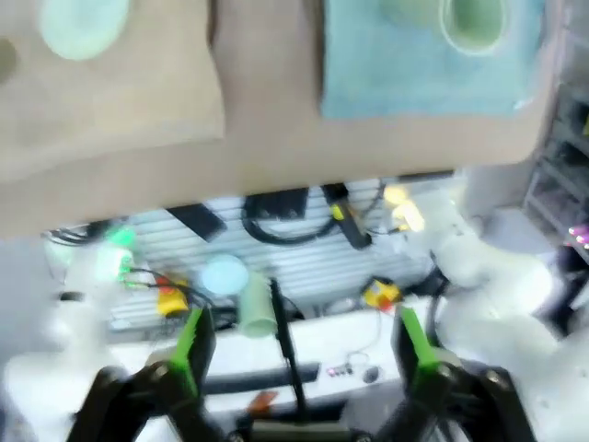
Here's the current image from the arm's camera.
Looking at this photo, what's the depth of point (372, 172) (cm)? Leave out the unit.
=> 55.5
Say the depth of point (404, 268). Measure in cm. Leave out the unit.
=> 97.5
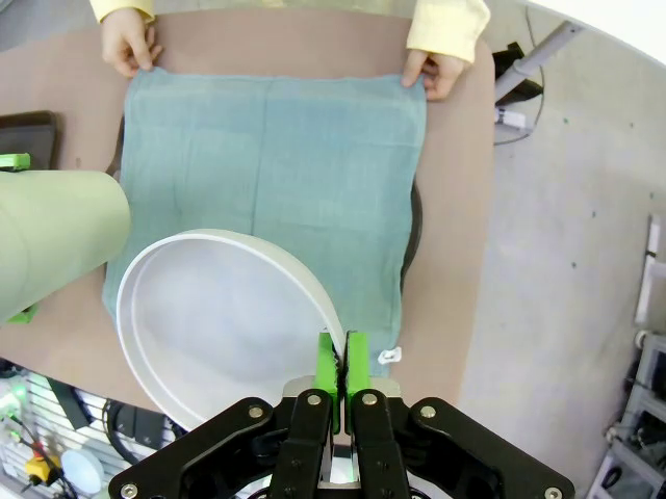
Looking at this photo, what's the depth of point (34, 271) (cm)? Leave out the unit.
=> 14.0
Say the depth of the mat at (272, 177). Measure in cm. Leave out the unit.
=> 45.5
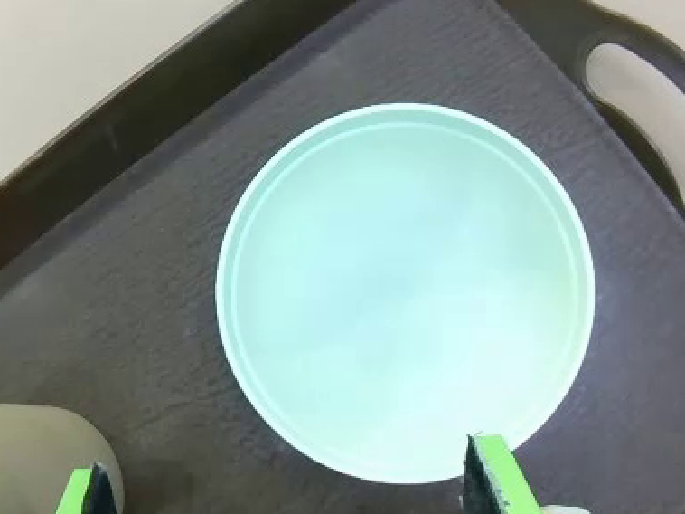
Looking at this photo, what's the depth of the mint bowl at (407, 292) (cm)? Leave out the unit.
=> 22.1
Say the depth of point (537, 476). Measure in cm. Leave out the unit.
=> 23.5
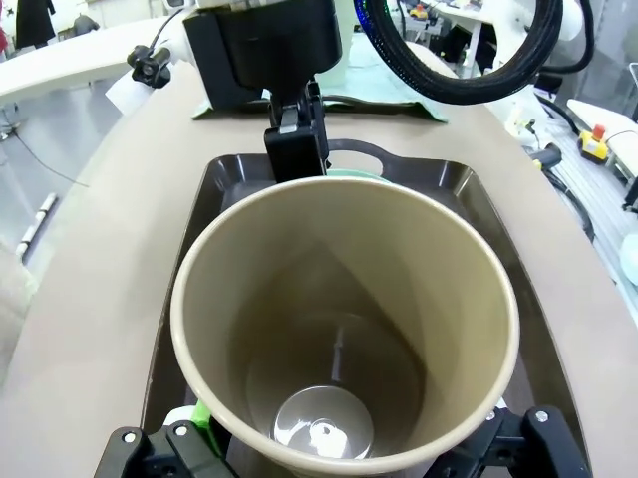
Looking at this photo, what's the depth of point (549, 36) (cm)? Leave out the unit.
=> 16.7
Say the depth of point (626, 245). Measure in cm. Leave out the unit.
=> 49.1
